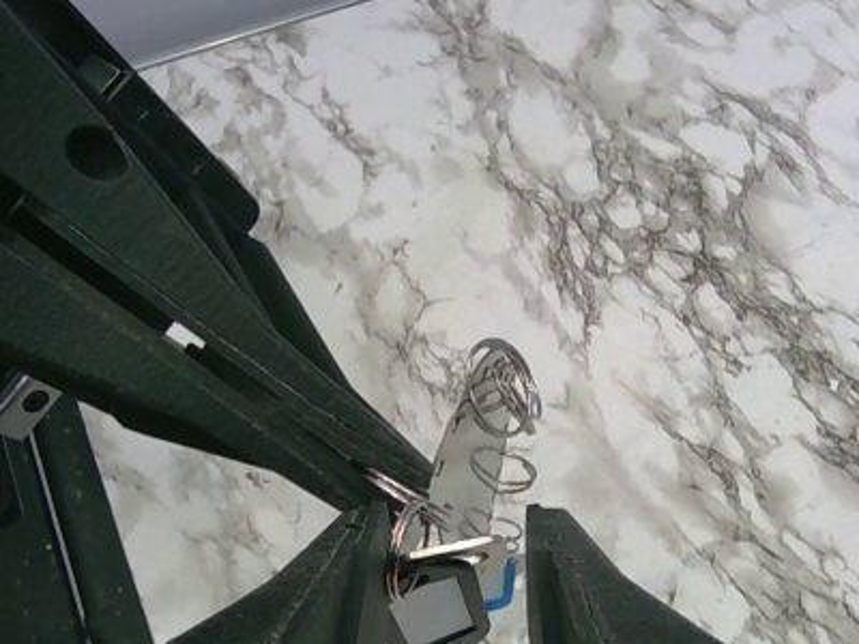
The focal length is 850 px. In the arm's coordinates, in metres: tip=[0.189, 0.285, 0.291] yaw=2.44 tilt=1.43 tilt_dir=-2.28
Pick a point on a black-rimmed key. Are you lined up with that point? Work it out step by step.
Black-rimmed key: pixel (437, 615)
Spot straight below the gripper: (455, 553)
Gap right in the image ≈ -0.003 m
Gap up in the image ≈ -0.009 m
Image right, in the arm's axes = (cos(yaw), sin(yaw)) = (cos(2.44), sin(2.44)) = (-0.764, 0.645)
Image up, in the arm's axes = (-sin(yaw), cos(yaw)) = (-0.645, -0.764)
Move = gap right · image right + gap up · image up = -0.003 · (-0.764, 0.645) + (-0.009) · (-0.645, -0.764) = (0.008, 0.005) m
New position = tip + move = (0.189, 0.285) + (0.008, 0.005) = (0.197, 0.290) m
Length of the move = √(0.008² + 0.005²) = 0.009 m
Lined up (within 0.02 m)? 0.009 < 0.02, so yes
